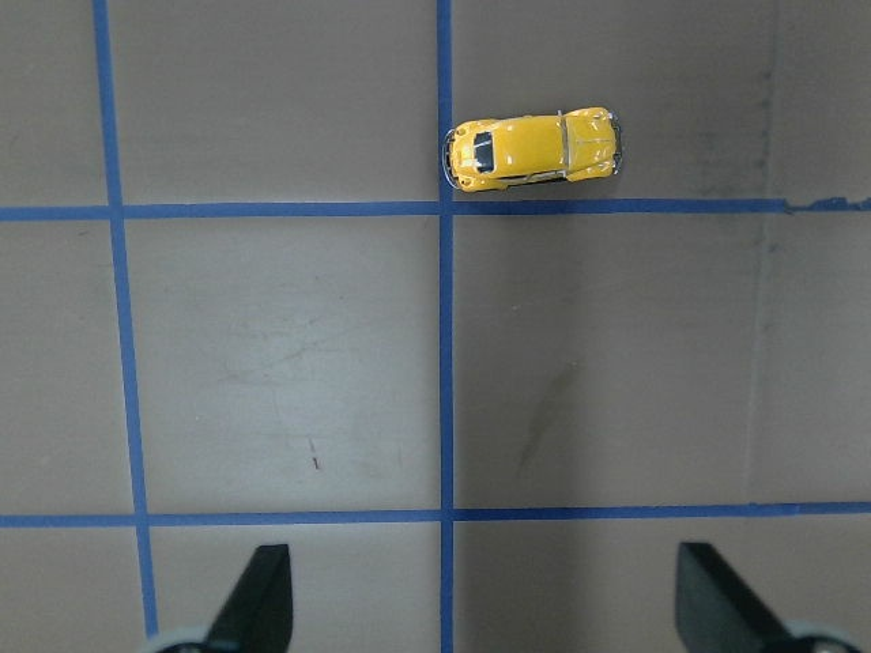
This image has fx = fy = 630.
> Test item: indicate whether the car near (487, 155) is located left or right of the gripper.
right
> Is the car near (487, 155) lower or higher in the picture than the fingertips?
higher
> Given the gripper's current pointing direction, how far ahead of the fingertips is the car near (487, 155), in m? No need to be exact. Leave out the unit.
0.28
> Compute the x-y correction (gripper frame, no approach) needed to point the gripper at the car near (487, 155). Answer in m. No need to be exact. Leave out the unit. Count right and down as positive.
0.02, -0.15
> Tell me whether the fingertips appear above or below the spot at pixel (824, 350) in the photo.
below
